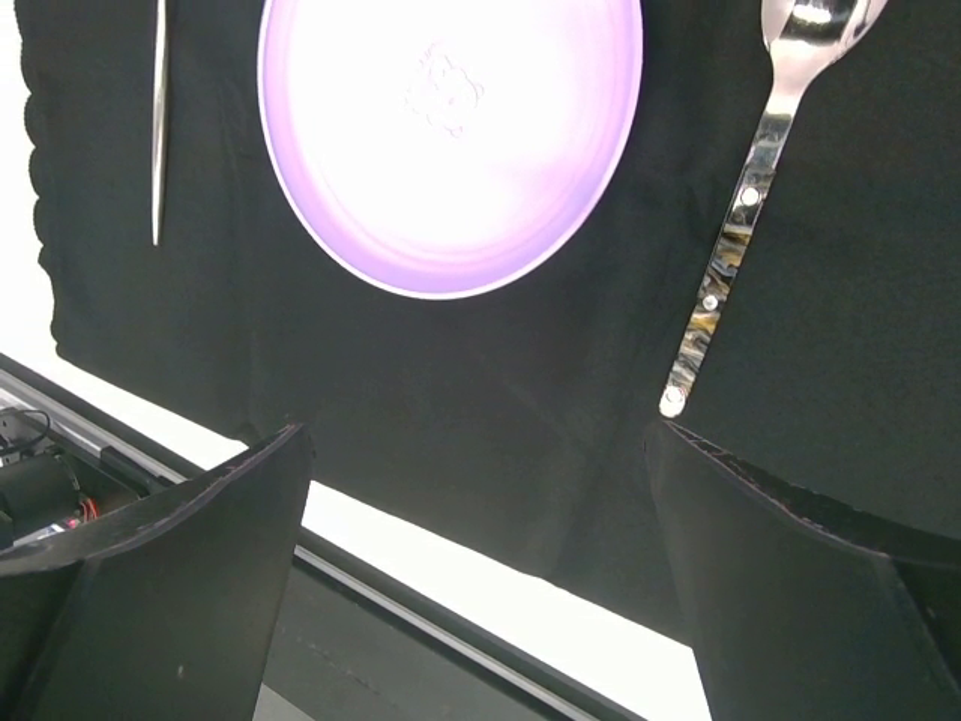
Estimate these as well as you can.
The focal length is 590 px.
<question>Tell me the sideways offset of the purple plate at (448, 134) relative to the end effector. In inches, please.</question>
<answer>Left: 0.7 inches</answer>
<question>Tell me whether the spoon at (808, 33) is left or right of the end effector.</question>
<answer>Right</answer>
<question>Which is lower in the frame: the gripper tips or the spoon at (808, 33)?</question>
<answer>The gripper tips</answer>
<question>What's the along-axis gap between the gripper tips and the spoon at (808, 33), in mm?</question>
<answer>~168 millimetres</answer>
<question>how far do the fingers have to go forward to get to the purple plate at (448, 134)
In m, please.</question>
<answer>~0.205 metres</answer>
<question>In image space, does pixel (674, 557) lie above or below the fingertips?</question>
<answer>Below</answer>
